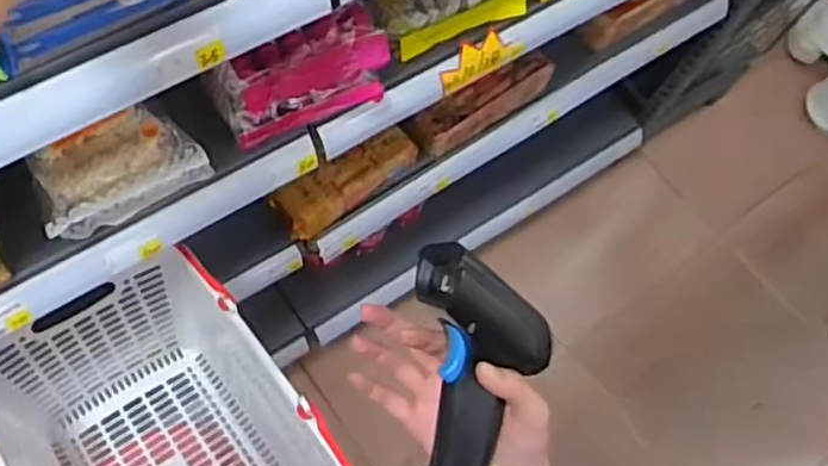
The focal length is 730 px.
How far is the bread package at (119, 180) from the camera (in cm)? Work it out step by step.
Opposite edges: (45, 233), (208, 155)
Physical size ≈ 18.2 cm
Size in the image = √((208 - 45)² + (233 - 155)²) = 181 px
Distance = focal length × physical size / size in the image = 730 × 18.2 / 181 = 73.4 cm
